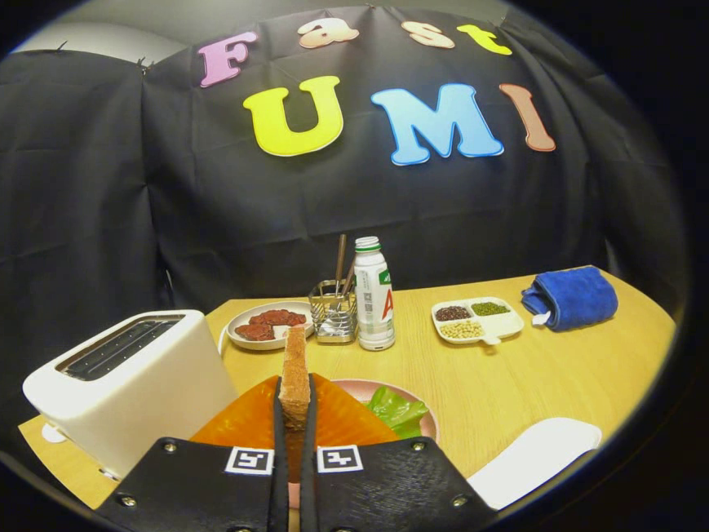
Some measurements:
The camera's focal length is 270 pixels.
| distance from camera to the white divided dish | 45.7 cm |
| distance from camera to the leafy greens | 24.5 cm |
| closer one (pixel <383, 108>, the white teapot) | not in the image |
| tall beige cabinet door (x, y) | not in this picture |
